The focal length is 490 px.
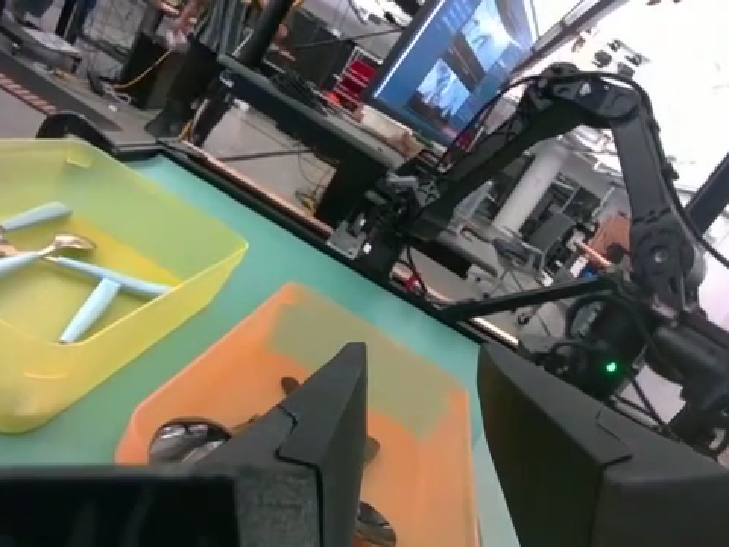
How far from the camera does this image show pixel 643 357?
1.636ft

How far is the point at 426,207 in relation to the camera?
0.73 m

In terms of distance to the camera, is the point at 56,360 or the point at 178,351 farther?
the point at 178,351

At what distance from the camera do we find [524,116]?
0.63 meters

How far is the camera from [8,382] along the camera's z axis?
254 mm

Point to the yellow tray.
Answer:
(119, 328)

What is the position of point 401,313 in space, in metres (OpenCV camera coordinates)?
(0.058, 0.062, 0.753)

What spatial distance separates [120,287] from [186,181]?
1.233ft

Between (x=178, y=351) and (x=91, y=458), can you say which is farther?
(x=178, y=351)

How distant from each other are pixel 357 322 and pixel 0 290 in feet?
0.88

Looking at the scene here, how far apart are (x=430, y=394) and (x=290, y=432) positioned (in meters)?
0.40

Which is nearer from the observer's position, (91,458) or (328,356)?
(91,458)

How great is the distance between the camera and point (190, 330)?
17.07 inches

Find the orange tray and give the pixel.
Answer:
[340, 338]

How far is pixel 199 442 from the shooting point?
23.6 cm

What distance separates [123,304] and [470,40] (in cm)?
96.0

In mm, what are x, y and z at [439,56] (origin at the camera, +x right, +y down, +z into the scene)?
(159, -454, 1029)

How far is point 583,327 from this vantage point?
0.53 meters

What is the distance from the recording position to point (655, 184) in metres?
0.49
